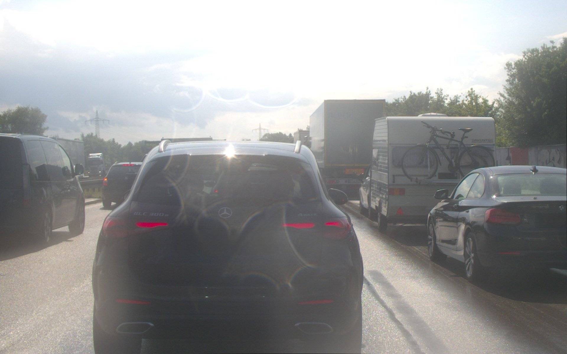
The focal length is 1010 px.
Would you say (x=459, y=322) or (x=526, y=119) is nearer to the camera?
(x=459, y=322)

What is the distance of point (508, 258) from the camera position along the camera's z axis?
11193 mm

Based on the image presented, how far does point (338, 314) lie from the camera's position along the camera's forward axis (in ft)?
21.0

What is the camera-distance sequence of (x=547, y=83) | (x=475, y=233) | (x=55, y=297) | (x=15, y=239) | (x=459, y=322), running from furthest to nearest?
(x=547, y=83) → (x=15, y=239) → (x=475, y=233) → (x=55, y=297) → (x=459, y=322)

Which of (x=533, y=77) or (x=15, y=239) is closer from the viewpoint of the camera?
(x=15, y=239)

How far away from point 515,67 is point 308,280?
2395 inches

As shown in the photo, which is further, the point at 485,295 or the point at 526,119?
the point at 526,119

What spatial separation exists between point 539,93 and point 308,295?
57.8 meters

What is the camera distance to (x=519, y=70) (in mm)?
64268

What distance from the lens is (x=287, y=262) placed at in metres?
6.35

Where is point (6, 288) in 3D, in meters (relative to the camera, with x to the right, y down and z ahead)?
(-3.17, 1.32, 11.67)

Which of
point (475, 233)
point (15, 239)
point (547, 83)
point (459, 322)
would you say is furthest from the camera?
point (547, 83)

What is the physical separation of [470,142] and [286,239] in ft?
45.1

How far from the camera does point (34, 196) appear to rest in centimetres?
1643

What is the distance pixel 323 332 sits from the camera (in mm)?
6328

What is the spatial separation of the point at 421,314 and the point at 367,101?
106ft

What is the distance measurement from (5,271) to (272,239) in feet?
26.5

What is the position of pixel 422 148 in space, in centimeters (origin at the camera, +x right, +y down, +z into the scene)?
(271, -48, 1946)

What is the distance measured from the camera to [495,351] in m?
8.14

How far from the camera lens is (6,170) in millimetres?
16479

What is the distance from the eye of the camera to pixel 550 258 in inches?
446

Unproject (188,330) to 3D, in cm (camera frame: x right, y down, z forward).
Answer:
(-59, 98, 635)

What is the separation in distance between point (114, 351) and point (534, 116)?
187ft
